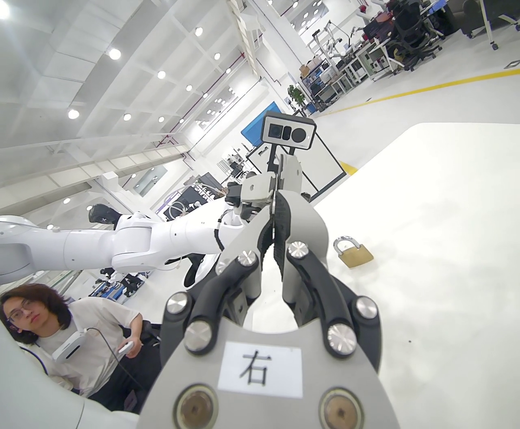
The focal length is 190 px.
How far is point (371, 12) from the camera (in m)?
4.248
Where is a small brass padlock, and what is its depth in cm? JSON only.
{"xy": [352, 253], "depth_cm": 31.1}
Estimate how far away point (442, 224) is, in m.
0.257
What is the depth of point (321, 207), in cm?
54.4
